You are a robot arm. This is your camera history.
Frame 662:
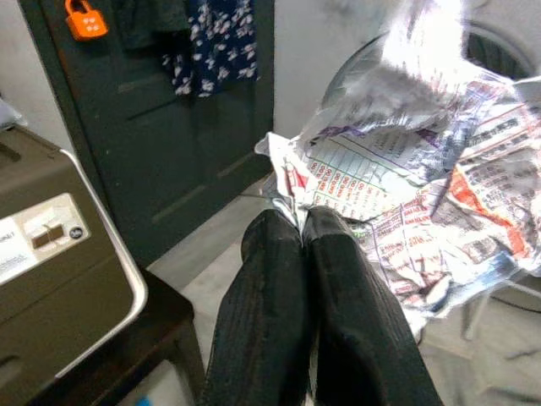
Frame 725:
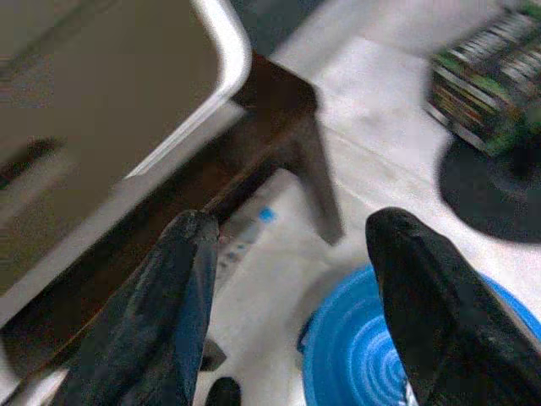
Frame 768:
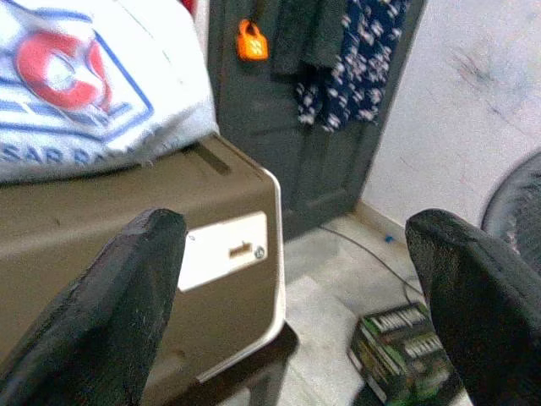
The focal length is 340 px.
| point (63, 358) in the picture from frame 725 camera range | 32.4 cm |
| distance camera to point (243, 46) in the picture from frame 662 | 102.8 cm |
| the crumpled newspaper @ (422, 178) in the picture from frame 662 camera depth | 12.9 cm |
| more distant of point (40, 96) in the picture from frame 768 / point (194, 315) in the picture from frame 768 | Point (194, 315) in the picture from frame 768 |
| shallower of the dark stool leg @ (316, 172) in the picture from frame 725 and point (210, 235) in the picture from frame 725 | Point (210, 235) in the picture from frame 725 |
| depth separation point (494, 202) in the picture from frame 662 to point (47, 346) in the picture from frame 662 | 20.9 cm |
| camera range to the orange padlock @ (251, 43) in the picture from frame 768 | 75.2 cm |
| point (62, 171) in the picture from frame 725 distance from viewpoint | 19.7 cm |
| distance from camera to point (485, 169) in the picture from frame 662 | 12.7 cm |
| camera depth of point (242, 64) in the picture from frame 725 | 23.8 cm |
